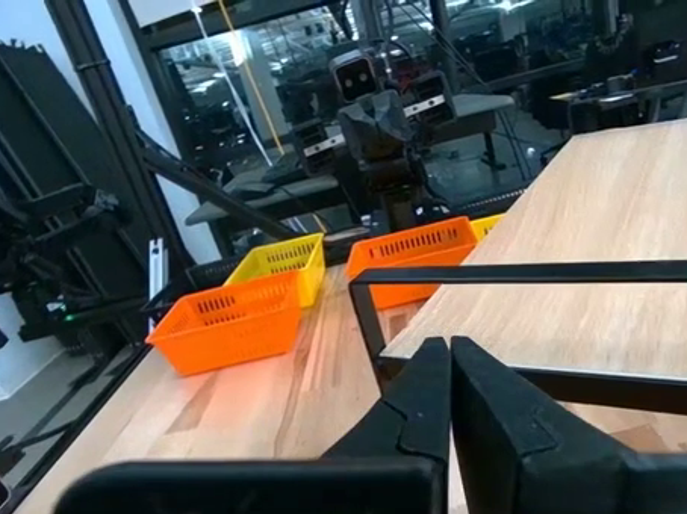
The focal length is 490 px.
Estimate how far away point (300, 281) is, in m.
0.630
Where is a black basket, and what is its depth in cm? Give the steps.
Location: (205, 277)
Opposite edges: (140, 313), (239, 257)
Span in pixels = √((239 − 140)² + (313 − 257)²) = 114 px
Physical span ≈ 17.5 cm
Depth = focal length × physical span ÷ span in pixels = 490 × 17.5 ÷ 114 = 75.2 cm
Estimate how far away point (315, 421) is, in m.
0.414
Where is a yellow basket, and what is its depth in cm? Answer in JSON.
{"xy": [289, 256], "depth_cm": 76.1}
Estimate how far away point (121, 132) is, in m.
0.687
